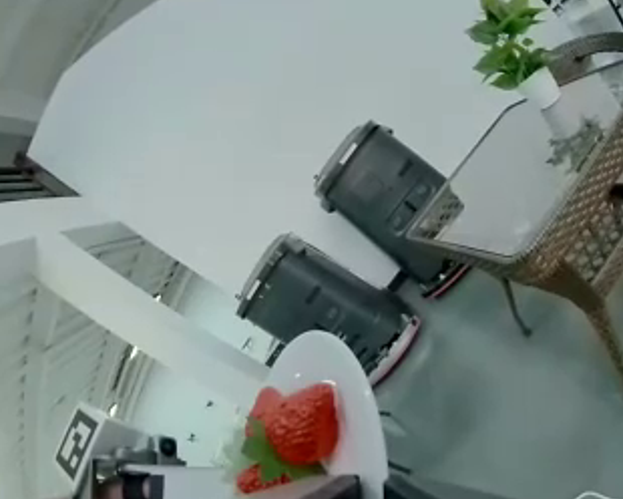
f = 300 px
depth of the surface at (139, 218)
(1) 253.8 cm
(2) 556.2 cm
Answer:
1
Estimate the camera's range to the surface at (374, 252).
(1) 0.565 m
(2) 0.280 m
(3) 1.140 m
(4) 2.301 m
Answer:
4
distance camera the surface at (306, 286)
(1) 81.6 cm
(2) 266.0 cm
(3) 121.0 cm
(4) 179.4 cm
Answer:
4
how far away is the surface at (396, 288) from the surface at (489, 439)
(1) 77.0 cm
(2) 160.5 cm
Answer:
2
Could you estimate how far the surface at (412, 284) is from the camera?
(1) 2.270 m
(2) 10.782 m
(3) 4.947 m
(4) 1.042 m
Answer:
1
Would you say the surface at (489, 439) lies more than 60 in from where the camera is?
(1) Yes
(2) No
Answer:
2
